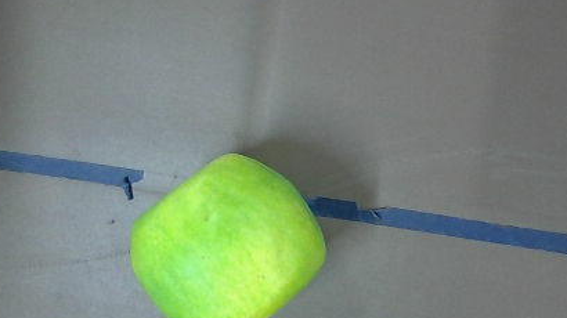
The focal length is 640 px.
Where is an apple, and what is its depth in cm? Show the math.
Position in the image: (227, 249)
Edge pixels: (157, 306), (297, 191)
Span in the image = √((297 − 157)² + (306 − 191)²) = 181 px
Real span ≈ 7.6 cm
Depth = focal length × real span ÷ span in the image = 640 × 7.6 ÷ 181 = 26.9 cm
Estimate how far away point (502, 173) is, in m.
0.312
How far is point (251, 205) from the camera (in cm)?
26.5
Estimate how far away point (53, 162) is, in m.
0.332
